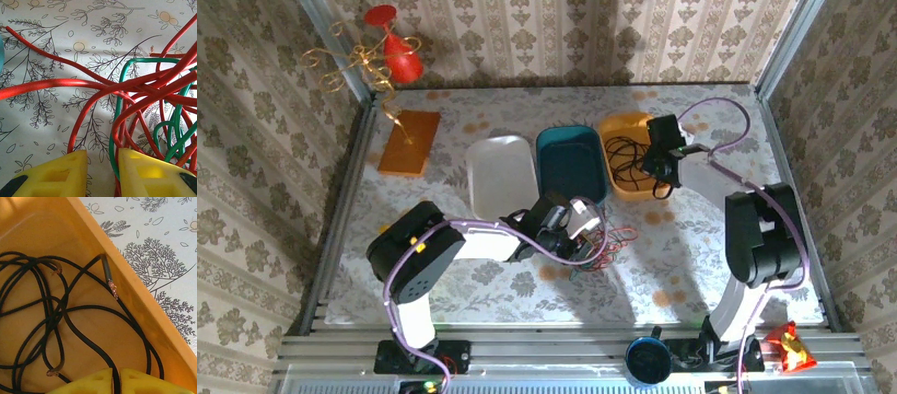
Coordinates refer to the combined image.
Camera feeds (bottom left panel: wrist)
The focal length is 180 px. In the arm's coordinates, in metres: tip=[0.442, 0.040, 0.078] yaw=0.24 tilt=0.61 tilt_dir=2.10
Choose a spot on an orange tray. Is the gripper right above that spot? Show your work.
Orange tray: pixel (149, 303)
Going straight down, the gripper lands at: (129, 361)
Gap right in the picture: about 0.018 m
Gap up in the picture: about 0.037 m
Picture right, in the arm's axes = (cos(yaw), sin(yaw)) = (cos(0.24), sin(0.24)) = (0.971, 0.238)
Picture up, in the arm's axes = (-sin(yaw), cos(yaw)) = (-0.238, 0.971)
Move = gap right * picture right + gap up * picture up = 0.018 * (0.971, 0.238) + 0.037 * (-0.238, 0.971) = (0.009, 0.040) m
New position = tip + move = (0.442, 0.040) + (0.009, 0.040) = (0.451, 0.080) m
Length of the move = sqrt(0.009^2 + 0.040^2) = 0.041 m
Lined up (within 0.02 m)? 0.041 >= 0.02, so no
